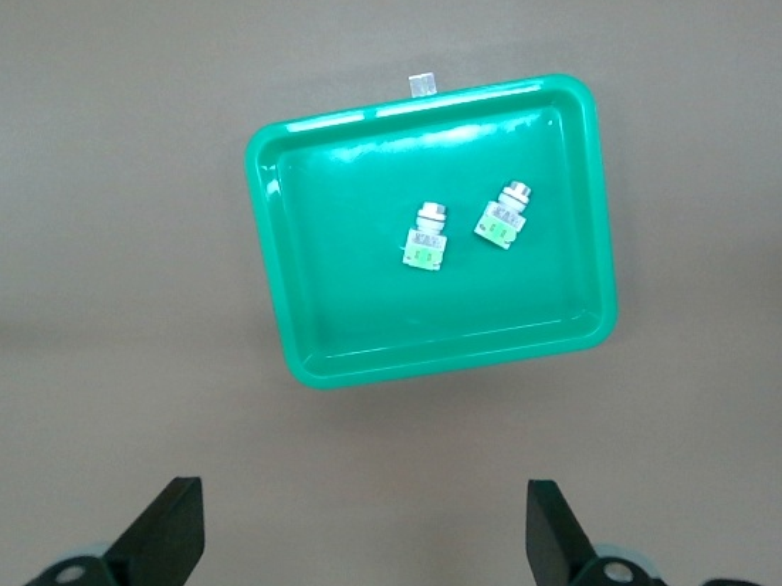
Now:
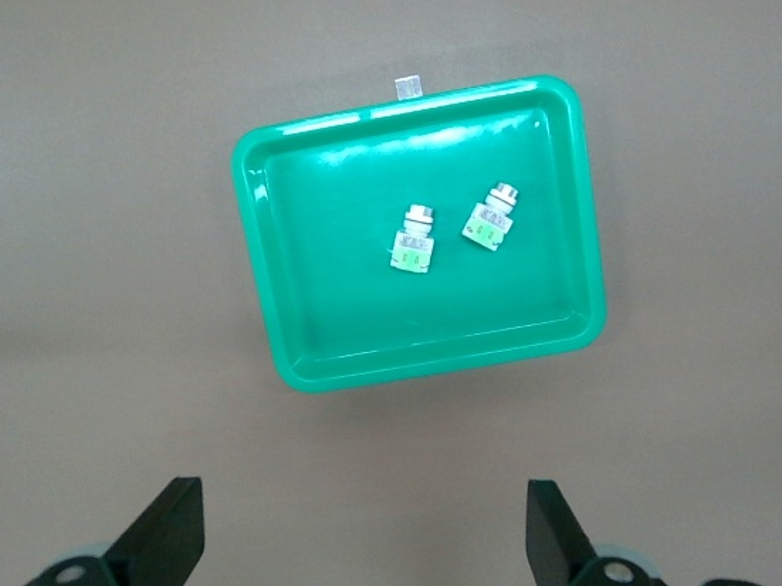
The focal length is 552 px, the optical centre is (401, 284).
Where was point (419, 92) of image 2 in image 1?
[433, 90]
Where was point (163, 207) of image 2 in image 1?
[176, 202]
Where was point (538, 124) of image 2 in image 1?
[551, 122]
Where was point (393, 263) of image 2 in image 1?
[406, 260]
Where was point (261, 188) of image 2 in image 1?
[274, 183]
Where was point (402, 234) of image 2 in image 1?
[415, 232]
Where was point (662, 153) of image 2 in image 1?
[674, 154]
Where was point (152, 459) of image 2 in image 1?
[161, 454]
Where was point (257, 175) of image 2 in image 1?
[270, 171]
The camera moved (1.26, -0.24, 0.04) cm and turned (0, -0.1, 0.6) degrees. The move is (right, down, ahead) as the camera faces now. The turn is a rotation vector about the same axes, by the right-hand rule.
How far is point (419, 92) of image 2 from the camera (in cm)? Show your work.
Match in image 1: (433, 90)
Lens distortion: small
With the camera's turn undone = (433, 90) rotated by (0, 0.1, -0.6) degrees = (432, 90)
Parallax in x = 432 - 419 = 13 px
Pixels from centre = 432 - 401 = 31 px
Depth = (focal length × move right - pixels from centre × move ahead) / parallax = (552 × 1.26 - 31 × 0.04) / 13 = (695.52 - 1.24) / 13 = 694.28 / 13 = 53.4 cm
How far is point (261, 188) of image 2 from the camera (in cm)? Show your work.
Match in image 1: (274, 183)
Lens distortion: small
With the camera's turn undone = (274, 183) rotated by (0, 0.1, -0.6) degrees = (274, 184)
Parallax in x = 274 - 261 = 13 px
Pixels from centre = 274 - 401 = -127 px
Depth = (focal length × move right - pixels from centre × move ahead) / parallax = (552 × 1.26 - (-127) × 0.04) / 13 = (695.52 - (-5.08)) / 13 = 700.6 / 13 = 53.9 cm
